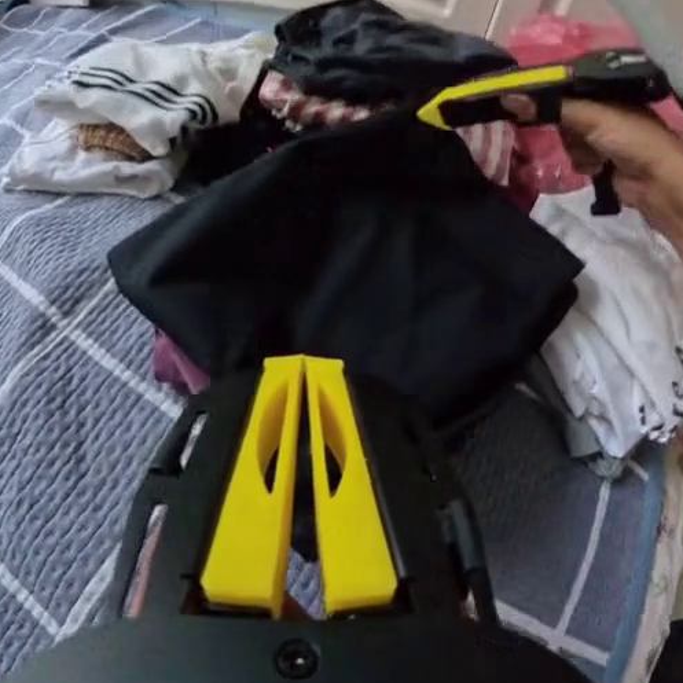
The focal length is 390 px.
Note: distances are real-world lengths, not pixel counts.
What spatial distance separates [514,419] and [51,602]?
1.306 ft

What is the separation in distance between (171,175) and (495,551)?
1.586 ft

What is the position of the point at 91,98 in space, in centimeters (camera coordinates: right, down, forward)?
(-25.8, -26.5, 31.1)

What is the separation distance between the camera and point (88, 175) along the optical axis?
0.355 meters

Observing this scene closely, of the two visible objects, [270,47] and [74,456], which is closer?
[74,456]

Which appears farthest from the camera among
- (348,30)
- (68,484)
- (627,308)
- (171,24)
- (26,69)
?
(171,24)

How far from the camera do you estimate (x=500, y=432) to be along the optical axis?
1.045 ft

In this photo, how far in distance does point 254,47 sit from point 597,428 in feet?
1.922

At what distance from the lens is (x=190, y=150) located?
38.9 cm

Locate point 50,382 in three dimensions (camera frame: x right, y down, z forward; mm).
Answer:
(-236, 31, 257)

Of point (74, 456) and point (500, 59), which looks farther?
point (500, 59)

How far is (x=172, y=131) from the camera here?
0.334 meters

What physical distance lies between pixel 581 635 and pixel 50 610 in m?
0.418

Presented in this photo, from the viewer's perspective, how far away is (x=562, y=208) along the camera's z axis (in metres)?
0.343

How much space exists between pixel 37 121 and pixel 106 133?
247mm

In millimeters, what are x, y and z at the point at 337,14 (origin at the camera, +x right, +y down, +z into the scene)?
(6, -414, 392)

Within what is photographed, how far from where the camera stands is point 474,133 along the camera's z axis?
0.412 meters

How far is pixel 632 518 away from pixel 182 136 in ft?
1.977

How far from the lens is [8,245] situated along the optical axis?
1.023ft

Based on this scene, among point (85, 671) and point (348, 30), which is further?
point (348, 30)

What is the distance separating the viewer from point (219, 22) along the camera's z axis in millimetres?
657

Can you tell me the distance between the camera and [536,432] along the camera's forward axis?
324mm

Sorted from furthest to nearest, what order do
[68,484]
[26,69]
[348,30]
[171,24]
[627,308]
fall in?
[171,24]
[26,69]
[348,30]
[627,308]
[68,484]
